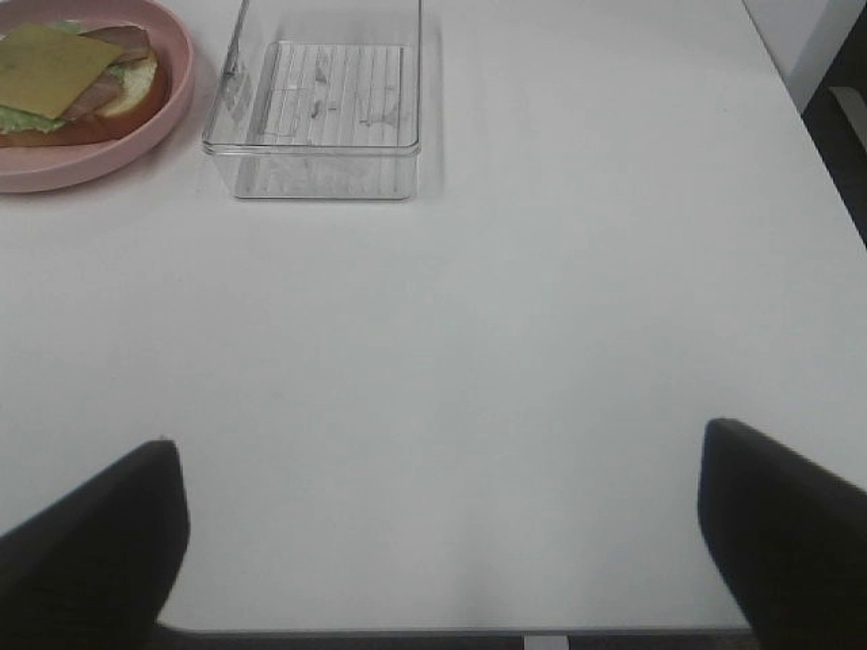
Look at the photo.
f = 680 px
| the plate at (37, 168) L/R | Left. |
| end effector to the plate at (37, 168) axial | 0.329 meters. |
